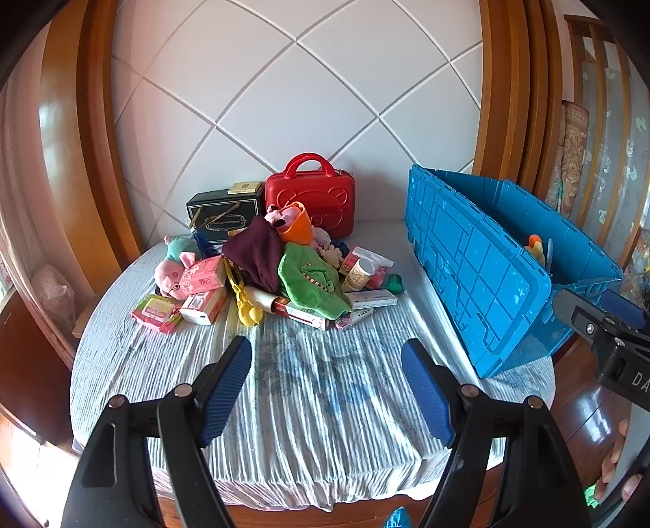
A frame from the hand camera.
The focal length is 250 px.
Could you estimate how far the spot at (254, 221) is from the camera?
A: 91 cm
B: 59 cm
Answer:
B: 59 cm
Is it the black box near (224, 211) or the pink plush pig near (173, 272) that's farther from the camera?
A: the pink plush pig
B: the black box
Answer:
B: the black box
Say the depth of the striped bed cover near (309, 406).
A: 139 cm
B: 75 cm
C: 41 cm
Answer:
C: 41 cm
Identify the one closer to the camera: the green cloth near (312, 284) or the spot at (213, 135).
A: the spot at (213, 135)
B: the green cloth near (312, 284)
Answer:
B: the green cloth near (312, 284)
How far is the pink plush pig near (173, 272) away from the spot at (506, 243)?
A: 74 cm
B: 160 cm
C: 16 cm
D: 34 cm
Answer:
A: 74 cm
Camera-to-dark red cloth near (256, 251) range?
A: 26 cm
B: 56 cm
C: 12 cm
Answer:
B: 56 cm
